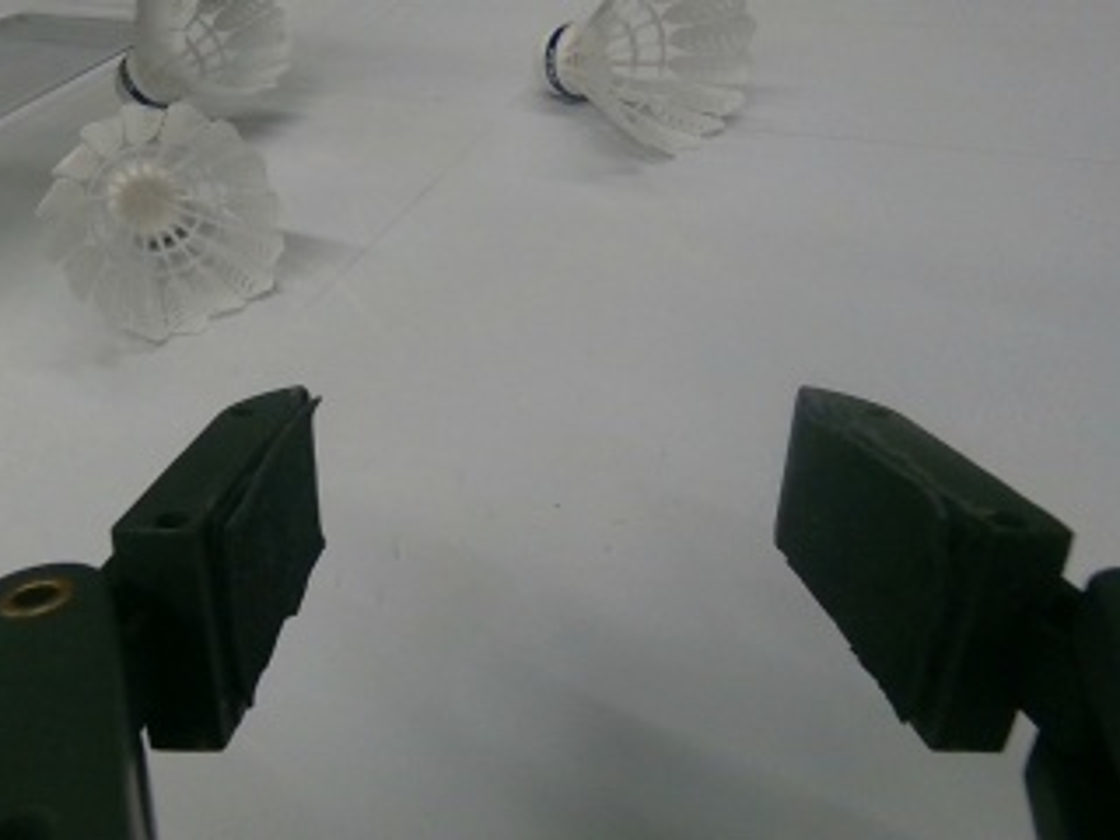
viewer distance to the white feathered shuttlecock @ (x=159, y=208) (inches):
8.4
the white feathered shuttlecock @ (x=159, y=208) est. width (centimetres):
6.1
